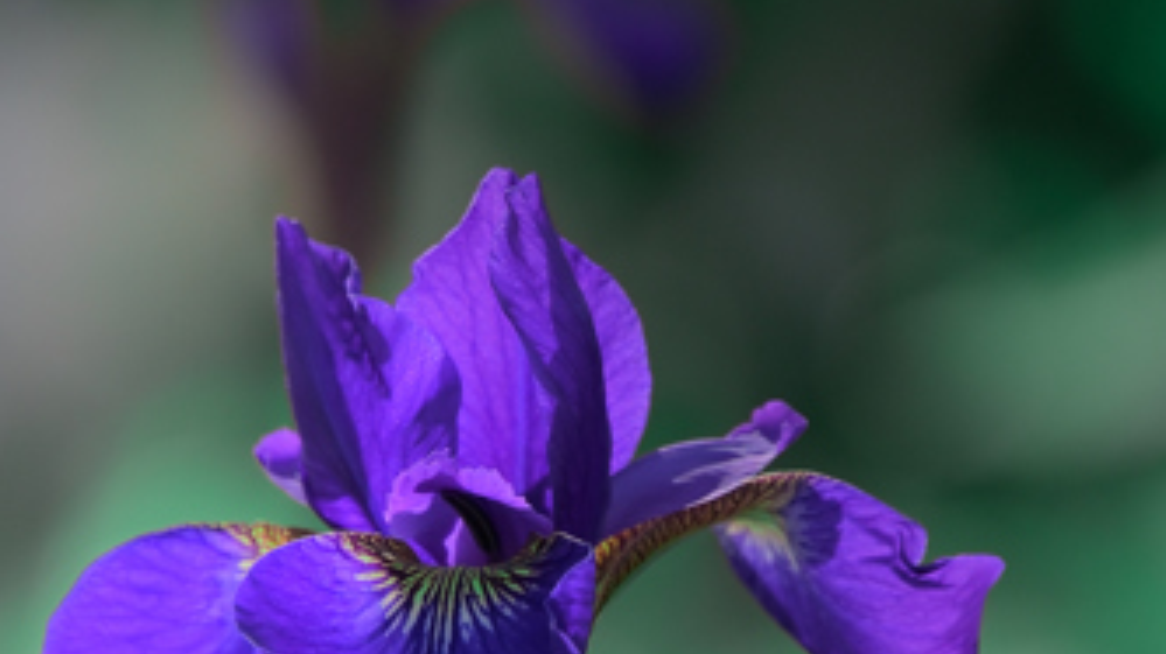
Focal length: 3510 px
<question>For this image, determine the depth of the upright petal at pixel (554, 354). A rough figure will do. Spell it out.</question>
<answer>twenty-six centimetres</answer>
